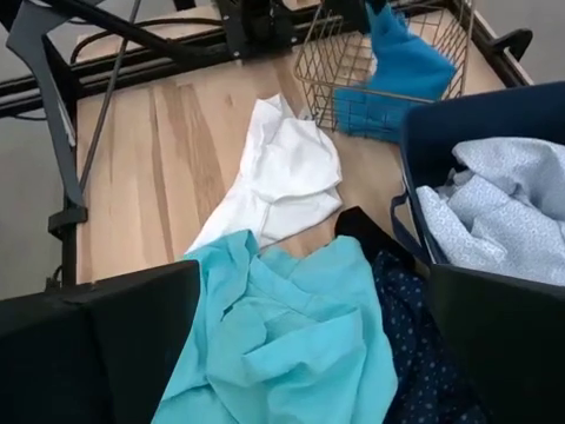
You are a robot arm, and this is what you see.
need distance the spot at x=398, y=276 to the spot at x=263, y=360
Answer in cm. 17.4
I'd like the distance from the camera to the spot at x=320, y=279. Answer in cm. 40.9
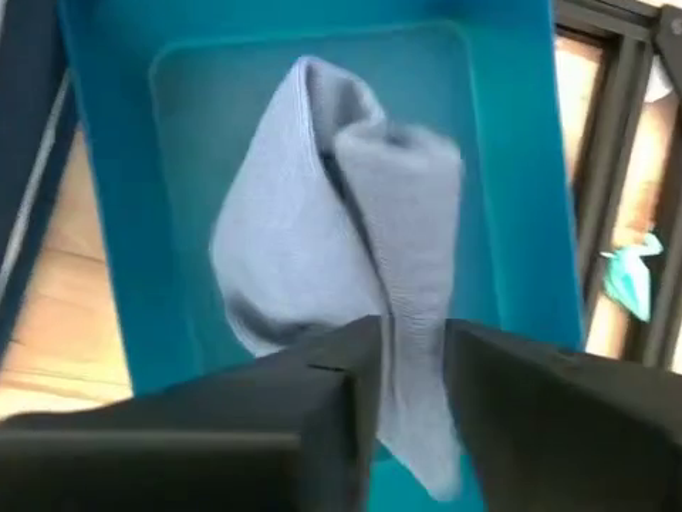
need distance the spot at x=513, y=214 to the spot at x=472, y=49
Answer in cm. 9.2
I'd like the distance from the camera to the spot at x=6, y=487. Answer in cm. 3.6
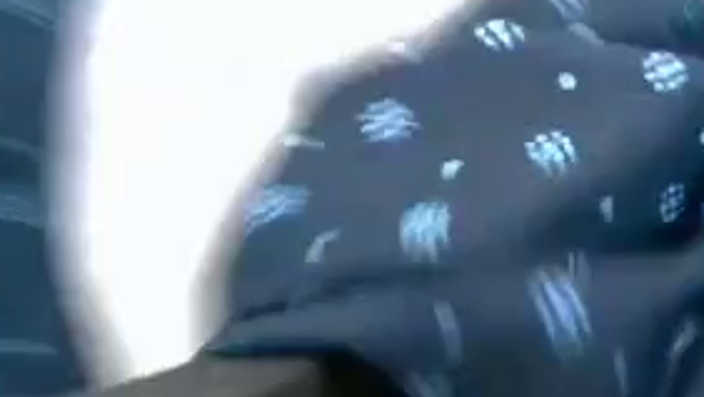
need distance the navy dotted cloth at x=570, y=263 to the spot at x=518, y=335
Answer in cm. 1.1
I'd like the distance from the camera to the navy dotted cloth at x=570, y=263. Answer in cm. 9.1
